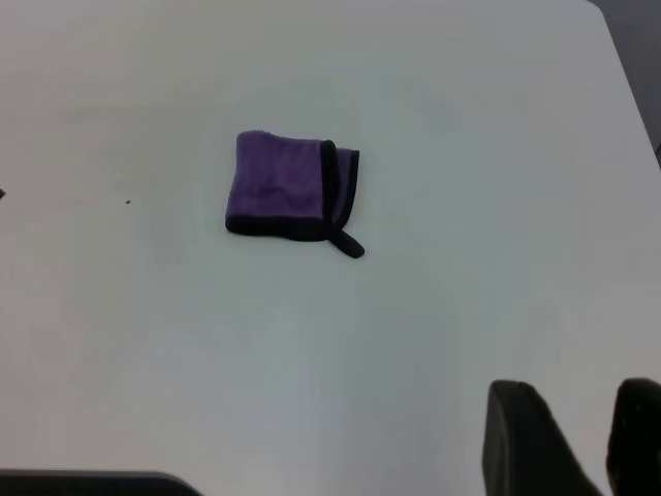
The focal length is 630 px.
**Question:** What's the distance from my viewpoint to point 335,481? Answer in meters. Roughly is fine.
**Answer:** 0.46 m

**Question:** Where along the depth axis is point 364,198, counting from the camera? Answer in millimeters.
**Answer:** 595 mm

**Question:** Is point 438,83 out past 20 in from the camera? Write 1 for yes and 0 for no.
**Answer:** 1

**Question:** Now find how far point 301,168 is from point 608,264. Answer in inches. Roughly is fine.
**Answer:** 11 in

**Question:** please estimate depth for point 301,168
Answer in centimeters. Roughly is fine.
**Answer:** 59 cm

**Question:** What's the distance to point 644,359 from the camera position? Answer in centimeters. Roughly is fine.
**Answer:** 51 cm

